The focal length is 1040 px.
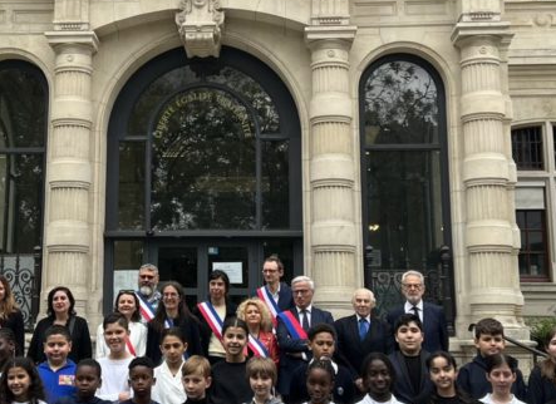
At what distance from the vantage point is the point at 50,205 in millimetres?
15417

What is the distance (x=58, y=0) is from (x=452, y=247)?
7.03 metres

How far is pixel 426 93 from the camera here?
16.2m

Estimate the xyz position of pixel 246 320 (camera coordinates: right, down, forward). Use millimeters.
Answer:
(-292, 1069, 9561)

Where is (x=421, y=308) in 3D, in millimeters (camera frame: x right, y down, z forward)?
(1480, 1098, 11203)

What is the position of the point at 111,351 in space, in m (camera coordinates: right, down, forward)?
(-1.46, 1.31, 9.14)

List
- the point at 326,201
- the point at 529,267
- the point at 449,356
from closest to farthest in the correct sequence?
the point at 449,356 < the point at 326,201 < the point at 529,267

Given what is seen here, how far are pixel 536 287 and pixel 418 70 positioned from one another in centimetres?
558

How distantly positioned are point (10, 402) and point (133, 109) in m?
8.85

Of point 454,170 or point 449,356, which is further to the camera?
point 454,170

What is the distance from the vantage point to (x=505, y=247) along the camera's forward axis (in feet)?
50.0

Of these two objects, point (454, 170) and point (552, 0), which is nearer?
point (454, 170)

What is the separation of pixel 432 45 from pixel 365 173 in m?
2.19

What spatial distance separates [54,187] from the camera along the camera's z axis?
15.4 metres

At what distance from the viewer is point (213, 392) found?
28.6 ft

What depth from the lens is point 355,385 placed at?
380 inches

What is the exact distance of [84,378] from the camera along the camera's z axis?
26.4ft

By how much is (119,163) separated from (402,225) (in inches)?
174

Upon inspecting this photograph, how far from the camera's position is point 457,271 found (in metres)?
15.5

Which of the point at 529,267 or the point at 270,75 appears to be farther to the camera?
the point at 529,267

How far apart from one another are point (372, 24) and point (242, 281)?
4.42 metres

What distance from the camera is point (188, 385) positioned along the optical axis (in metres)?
7.93

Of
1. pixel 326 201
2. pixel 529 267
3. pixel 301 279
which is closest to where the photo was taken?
pixel 301 279
